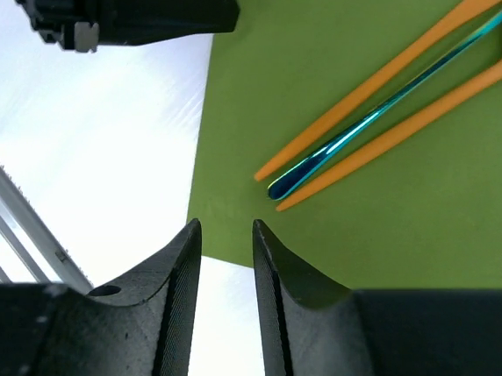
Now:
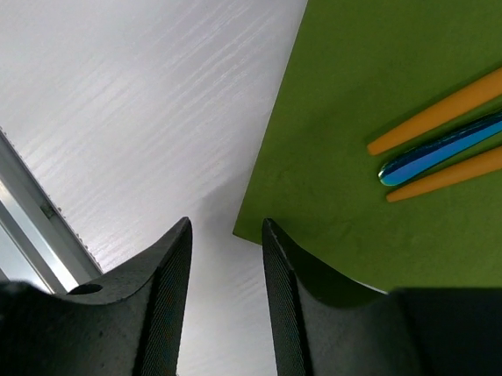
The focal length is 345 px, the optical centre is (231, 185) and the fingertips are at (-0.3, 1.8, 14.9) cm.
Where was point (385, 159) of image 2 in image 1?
[270, 181]
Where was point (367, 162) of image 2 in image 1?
[258, 186]
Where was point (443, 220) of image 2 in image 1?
[317, 219]
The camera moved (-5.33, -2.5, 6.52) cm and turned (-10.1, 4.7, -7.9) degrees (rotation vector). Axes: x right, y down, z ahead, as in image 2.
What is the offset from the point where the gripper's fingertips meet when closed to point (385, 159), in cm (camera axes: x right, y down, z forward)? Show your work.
Same point in image 1: (270, 181)
Lens distortion: small
Corrected for the turn = (270, 181) rotated by (10.1, -4.7, 7.9) degrees = (246, 123)
Shift in x = 246 − 385 = -139 px
Pixels from centre = 246 − 231 = 15 px
Depth = (focal length × move right − pixels from centre × move ahead) ÷ shift = (345 × (-5.33) − 15 × 6.52) ÷ (-139) = (-1838.85 − 97.8) ÷ (-139) = -1936.65 ÷ (-139) = 13.9 cm
Right of the camera = (x − centre x) × depth ÷ focal length = (385 − 231) × 13.9 ÷ 345 = 6.2 cm
Down from the camera = (y − centre y) × depth ÷ focal length = (159 − 185) × 13.9 ÷ 345 = -1.0 cm
Offset = (right, down, depth) − fingertips = (6.2, -1.0, 13.9) − (-0.3, 1.8, 14.9) = (6.5, -2.8, -1.0) cm
Between the fingers? no
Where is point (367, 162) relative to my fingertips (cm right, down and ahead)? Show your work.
Same point in image 1: (258, 186)
Lens distortion: small
Corrected for the turn = (258, 186) rotated by (10.1, -4.7, 7.9) degrees = (234, 127)
Shift in x = 234 − 367 = -133 px
Pixels from centre = 234 − 231 = 3 px
Depth = (focal length × move right − pixels from centre × move ahead) ÷ shift = (345 × (-5.33) − 3 × 6.52) ÷ (-133) = (-1838.85 − 19.56) ÷ (-133) = -1858.41 ÷ (-133) = 14.0 cm
Right of the camera = (x − centre x) × depth ÷ focal length = (367 − 231) × 14.0 ÷ 345 = 5.5 cm
Down from the camera = (y − centre y) × depth ÷ focal length = (162 − 185) × 14.0 ÷ 345 = -0.9 cm
Offset = (right, down, depth) − fingertips = (5.5, -0.9, 14.0) − (-0.3, 1.8, 14.9) = (5.8, -2.7, -0.9) cm
Between the fingers? no
